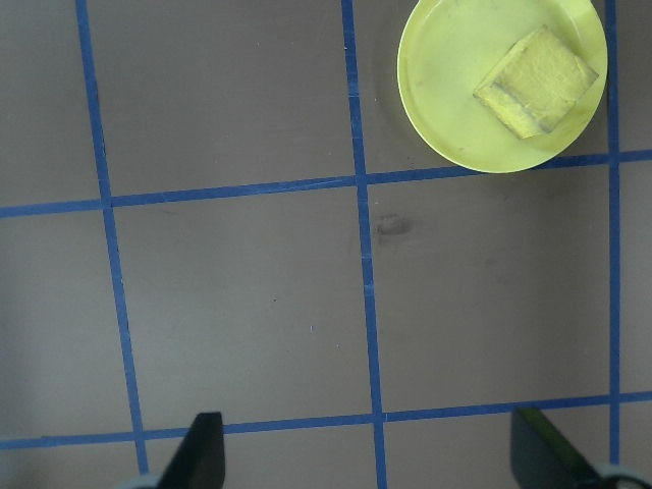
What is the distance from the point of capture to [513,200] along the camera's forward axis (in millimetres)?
443

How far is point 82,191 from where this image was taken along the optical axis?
1.457ft

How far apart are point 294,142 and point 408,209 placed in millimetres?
123

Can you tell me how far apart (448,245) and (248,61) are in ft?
0.826

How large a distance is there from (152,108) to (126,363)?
0.248 metres

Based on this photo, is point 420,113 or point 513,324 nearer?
point 420,113

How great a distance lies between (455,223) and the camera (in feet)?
1.462

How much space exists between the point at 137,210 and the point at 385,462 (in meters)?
0.350

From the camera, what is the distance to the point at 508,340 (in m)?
0.461

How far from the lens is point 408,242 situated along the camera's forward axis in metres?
0.449

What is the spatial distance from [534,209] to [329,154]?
20.0cm

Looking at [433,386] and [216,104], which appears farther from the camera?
[433,386]

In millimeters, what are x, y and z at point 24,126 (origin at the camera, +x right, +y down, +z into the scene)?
(-284, -109, 437)

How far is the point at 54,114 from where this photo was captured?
43.5cm

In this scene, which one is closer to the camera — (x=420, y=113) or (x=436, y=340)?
(x=420, y=113)

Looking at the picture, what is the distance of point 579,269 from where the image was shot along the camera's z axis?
17.75 inches

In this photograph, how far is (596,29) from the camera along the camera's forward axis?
408 millimetres

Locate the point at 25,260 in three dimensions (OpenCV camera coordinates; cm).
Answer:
(-29.3, 1.6, 45.3)

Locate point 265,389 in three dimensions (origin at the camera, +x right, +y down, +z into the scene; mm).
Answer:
(-64, 145, 469)

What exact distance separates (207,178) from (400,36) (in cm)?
22.0

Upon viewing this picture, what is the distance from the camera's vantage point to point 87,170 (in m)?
0.441
